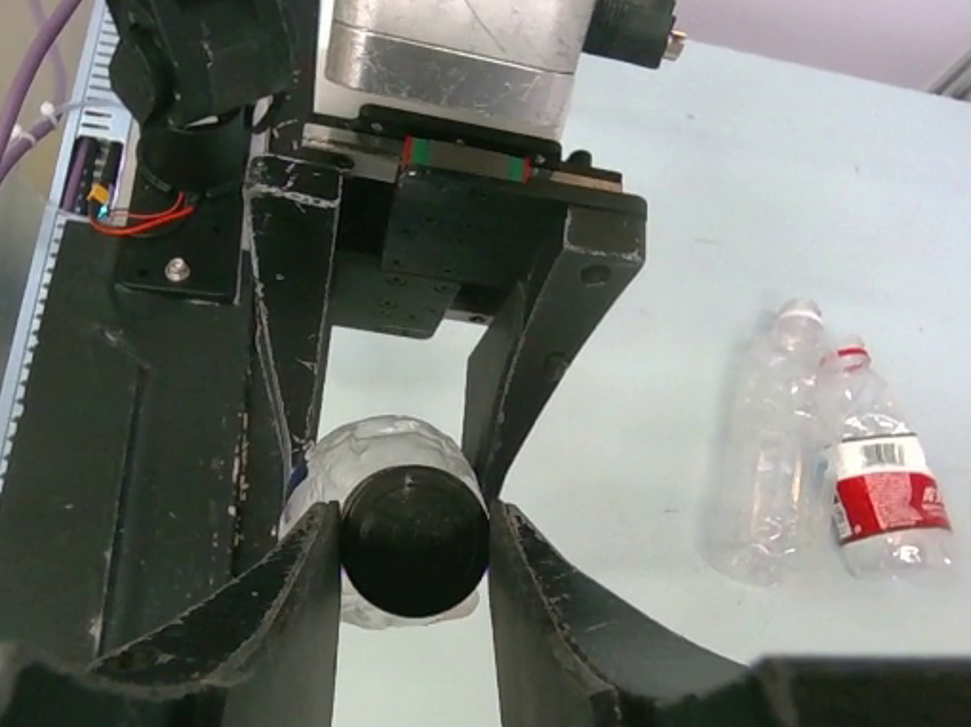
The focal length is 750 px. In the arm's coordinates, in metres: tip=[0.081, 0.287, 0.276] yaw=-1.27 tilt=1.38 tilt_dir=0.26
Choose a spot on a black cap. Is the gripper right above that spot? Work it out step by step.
Black cap: pixel (414, 539)
Where the gripper would land: (415, 516)
Gap right in the picture ~ -0.002 m
Gap up in the picture ~ -0.008 m
Picture right, in the arm's axes = (cos(yaw), sin(yaw)) = (cos(-1.27), sin(-1.27)) = (0.296, -0.955)
Picture up, in the arm's axes = (-sin(yaw), cos(yaw)) = (0.955, 0.296)
Move = gap right * picture right + gap up * picture up = -0.002 * (0.296, -0.955) + (-0.008) * (0.955, 0.296) = (-0.008, 0.000) m
Target = tip + move = (0.081, 0.287) + (-0.008, 0.000) = (0.073, 0.287) m
Distance to move = sqrt((-0.008)**2 + 0.000**2) = 0.008 m
Lined up (within 0.02 m)? 0.008 < 0.02, so yes
